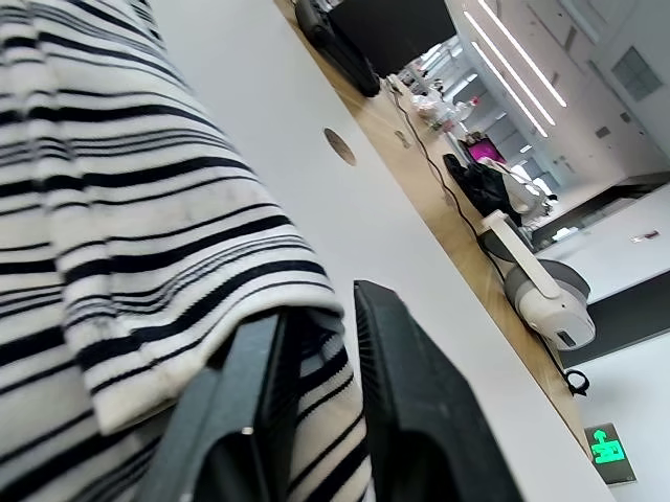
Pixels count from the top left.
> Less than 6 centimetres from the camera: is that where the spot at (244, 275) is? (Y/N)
N
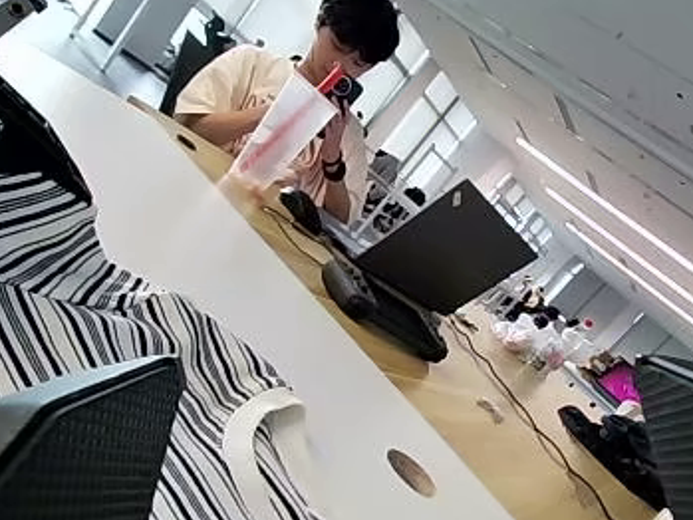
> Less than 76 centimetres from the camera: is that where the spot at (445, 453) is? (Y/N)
Y
